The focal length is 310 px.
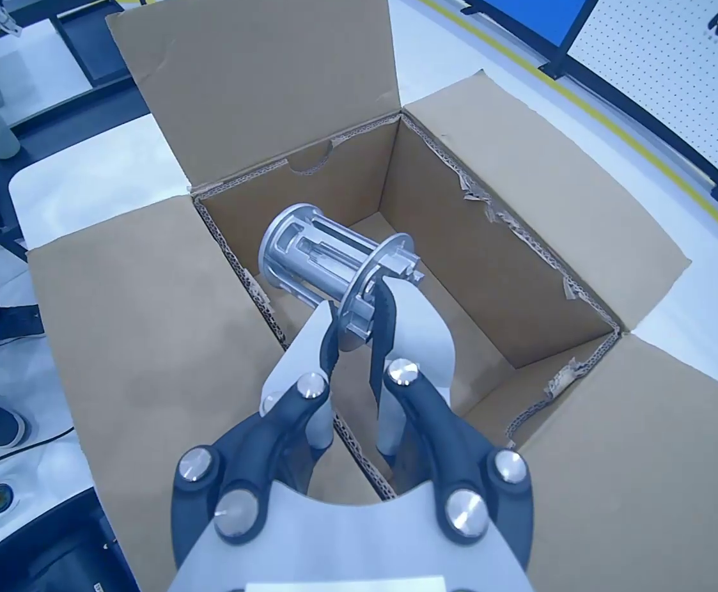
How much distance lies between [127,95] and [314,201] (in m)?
0.818

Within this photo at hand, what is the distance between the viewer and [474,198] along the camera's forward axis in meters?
0.303

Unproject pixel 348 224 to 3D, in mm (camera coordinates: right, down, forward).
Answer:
(-18, -96, 444)

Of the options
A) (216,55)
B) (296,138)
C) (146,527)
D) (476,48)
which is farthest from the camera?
(476,48)

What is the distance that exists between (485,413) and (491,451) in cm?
26.2

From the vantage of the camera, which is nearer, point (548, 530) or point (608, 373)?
point (548, 530)

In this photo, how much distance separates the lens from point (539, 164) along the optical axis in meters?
0.301

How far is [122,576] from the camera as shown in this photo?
0.536 meters

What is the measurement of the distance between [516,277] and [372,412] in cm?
21.2

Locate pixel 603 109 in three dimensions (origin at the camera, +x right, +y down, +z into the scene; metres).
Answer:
(1.448, -1.102, 1.684)

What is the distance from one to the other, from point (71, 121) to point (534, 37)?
2.374m

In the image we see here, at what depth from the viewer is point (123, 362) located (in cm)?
19.1

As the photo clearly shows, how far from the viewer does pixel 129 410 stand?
181 millimetres

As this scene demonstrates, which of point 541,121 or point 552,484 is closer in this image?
point 552,484

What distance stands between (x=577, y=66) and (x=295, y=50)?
230.7 centimetres

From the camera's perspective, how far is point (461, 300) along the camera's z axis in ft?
1.337

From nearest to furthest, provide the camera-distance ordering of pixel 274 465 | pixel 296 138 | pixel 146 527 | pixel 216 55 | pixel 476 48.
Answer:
pixel 274 465
pixel 146 527
pixel 216 55
pixel 296 138
pixel 476 48

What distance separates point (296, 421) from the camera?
0.088 metres

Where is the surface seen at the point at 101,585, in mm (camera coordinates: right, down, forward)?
(-464, 520, 517)

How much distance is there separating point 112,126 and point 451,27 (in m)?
2.123

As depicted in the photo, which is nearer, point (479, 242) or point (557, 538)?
point (557, 538)

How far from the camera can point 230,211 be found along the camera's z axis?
297 millimetres

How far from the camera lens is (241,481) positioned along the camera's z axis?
71 millimetres
